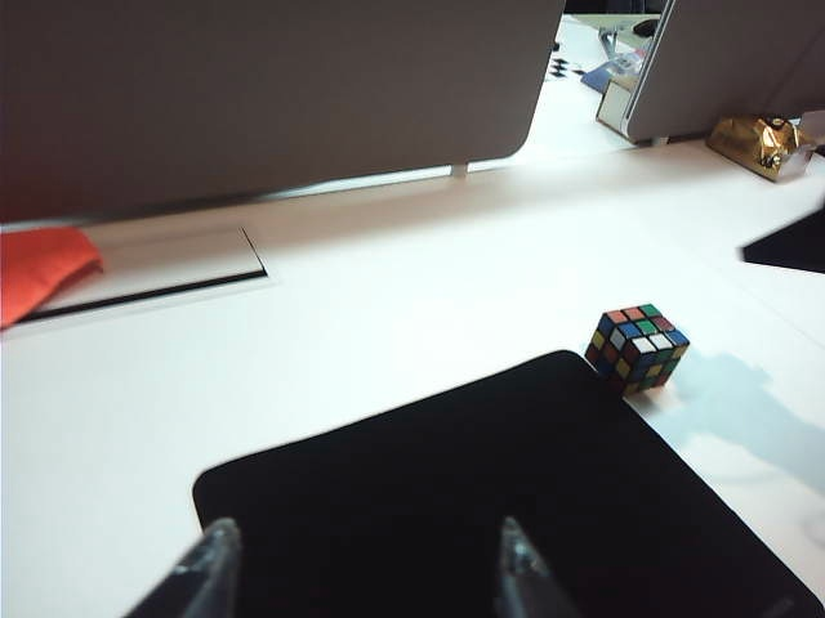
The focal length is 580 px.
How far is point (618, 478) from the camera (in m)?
0.471
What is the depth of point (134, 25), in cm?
50.5
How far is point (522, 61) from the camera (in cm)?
72.8
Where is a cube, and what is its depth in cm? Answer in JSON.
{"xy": [636, 348], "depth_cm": 51.3}
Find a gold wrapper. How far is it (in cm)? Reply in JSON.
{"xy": [754, 135], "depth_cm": 97.5}
